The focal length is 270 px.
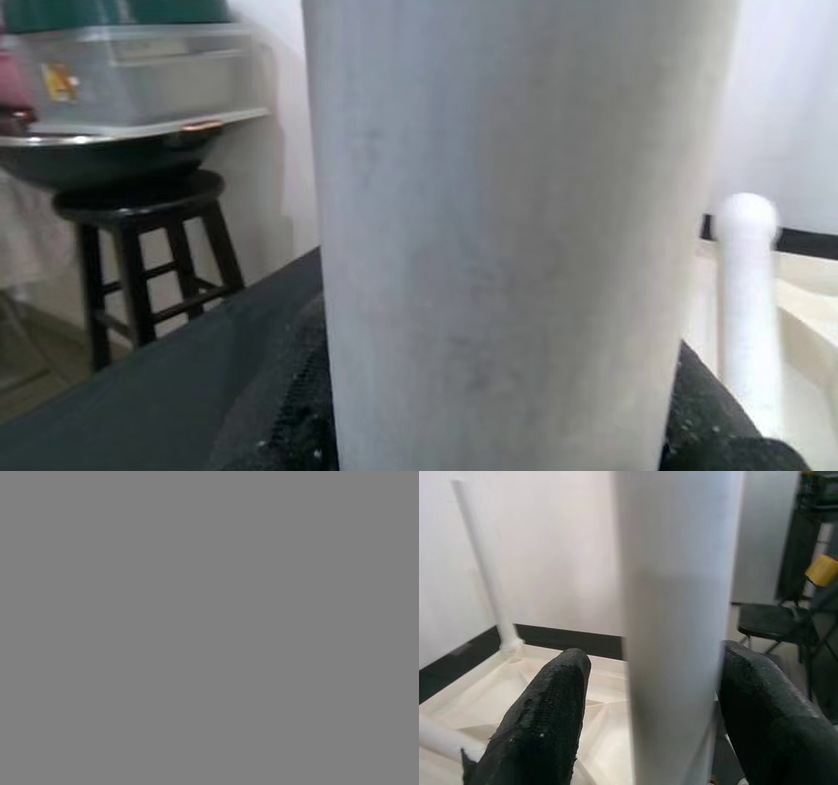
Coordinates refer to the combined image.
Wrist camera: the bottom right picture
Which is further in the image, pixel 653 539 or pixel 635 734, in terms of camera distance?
pixel 635 734

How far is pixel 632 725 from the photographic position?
9.4 cm

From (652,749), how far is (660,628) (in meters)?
0.04

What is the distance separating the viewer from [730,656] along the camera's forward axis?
81 mm

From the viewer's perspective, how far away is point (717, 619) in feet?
0.23

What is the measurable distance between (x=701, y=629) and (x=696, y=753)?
0.138 ft

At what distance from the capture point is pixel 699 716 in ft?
0.26

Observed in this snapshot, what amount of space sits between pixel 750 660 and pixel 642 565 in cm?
4.0

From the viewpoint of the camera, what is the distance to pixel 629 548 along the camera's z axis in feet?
0.22

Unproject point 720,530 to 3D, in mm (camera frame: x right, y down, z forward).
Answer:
(21, -24, 63)

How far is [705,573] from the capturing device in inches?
2.59

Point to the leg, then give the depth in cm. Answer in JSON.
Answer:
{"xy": [681, 634], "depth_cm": 7.1}

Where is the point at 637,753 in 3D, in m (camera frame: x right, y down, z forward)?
(0.002, 0.046, 0.099)

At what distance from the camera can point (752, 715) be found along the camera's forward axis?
67mm

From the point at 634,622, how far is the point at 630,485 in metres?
0.03

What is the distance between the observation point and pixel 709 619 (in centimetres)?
7.0

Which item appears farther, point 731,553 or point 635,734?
point 635,734

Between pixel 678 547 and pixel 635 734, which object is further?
pixel 635 734
